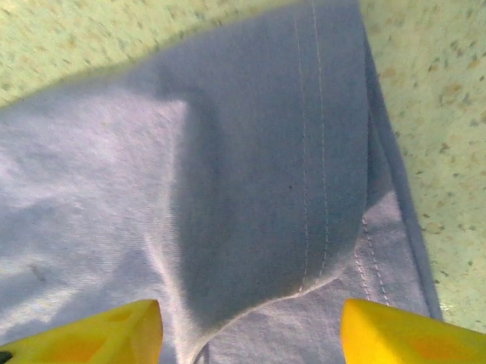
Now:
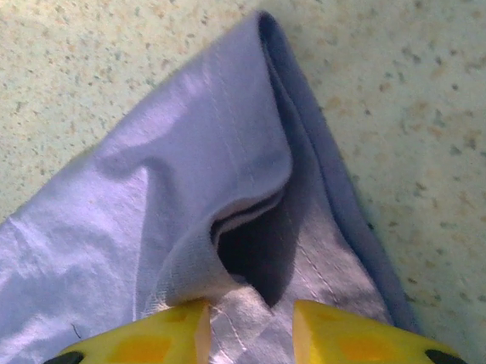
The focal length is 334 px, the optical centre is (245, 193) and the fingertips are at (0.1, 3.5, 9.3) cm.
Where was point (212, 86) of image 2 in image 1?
[301, 34]
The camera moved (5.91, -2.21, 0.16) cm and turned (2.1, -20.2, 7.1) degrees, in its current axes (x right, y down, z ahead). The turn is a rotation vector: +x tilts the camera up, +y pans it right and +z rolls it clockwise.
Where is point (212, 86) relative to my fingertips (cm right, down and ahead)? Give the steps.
Same point in image 1: (301, 34)
Lens distortion: small
Without the rotation = (301, 34) rotated by (-2.1, 20.2, -7.1) degrees = (410, 17)
Disparity in x = 410 − 212 = 198 px
Pixels from centre = 410 − 245 = 165 px
Depth = (focal length × move right − pixels from centre × move ahead) ÷ disparity = (334 × 5.91 − 165 × 0.16) ÷ 198 = (1973.94 − 26.4) ÷ 198 = 1947.54 ÷ 198 = 9.8 cm
Right of the camera = (x − centre x) × depth ÷ focal length = (212 − 245) × 9.8 ÷ 334 = -1.0 cm
Down from the camera = (y − centre y) × depth ÷ focal length = (86 − 193) × 9.8 ÷ 334 = -3.1 cm
From the fingertips = (right, down, depth) − fingertips = (-1.0, -3.1, 9.8) − (0.1, 3.5, 9.3) = (-1.1, -6.6, 0.5) cm
Between the fingers? no
